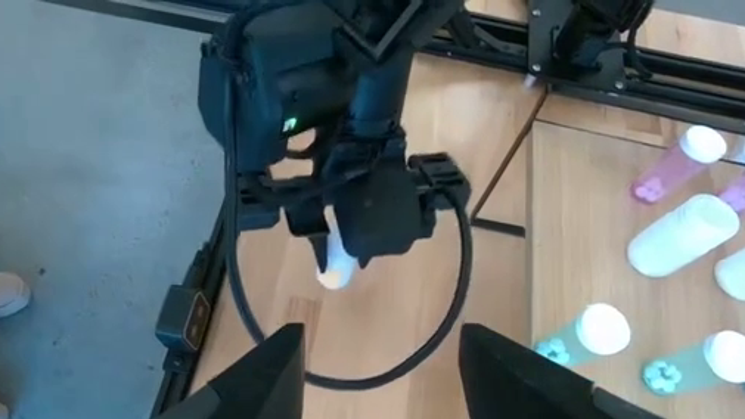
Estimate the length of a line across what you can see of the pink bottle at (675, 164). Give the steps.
Physical size ≈ 2.5 cm
Opposite edges: (667, 152), (688, 181)
Size in pixels = √((688 − 667)² + (181 − 152)²) = 36 px
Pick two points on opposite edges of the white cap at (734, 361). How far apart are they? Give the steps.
Physical size ≈ 2.7 cm
Opposite edges: (724, 330), (741, 382)
Size in pixels = √((741 − 724)² + (382 − 330)²) = 55 px
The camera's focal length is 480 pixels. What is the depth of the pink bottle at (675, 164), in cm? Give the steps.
Distance from the camera = focal length × physical size ÷ size in pixels = 480 × 2.5 ÷ 36 = 33.3 cm
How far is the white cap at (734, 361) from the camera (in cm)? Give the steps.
Distance from the camera = focal length × physical size ÷ size in pixels = 480 × 2.7 ÷ 55 = 23.6 cm
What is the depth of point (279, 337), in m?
0.096
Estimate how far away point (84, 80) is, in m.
1.542
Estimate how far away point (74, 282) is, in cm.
125.9
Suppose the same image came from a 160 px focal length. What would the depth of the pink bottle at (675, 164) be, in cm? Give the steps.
Distance from the camera = focal length × physical size ÷ size in pixels = 160 × 2.5 ÷ 36 = 11.1 cm
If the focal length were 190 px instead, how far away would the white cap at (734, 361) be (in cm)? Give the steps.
Distance from the camera = focal length × physical size ÷ size in pixels = 190 × 2.7 ÷ 55 = 9.3 cm
